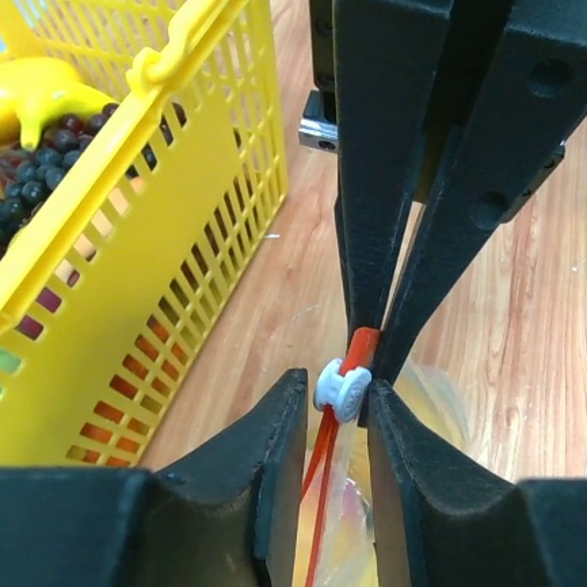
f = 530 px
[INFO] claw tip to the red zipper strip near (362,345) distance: 14 mm
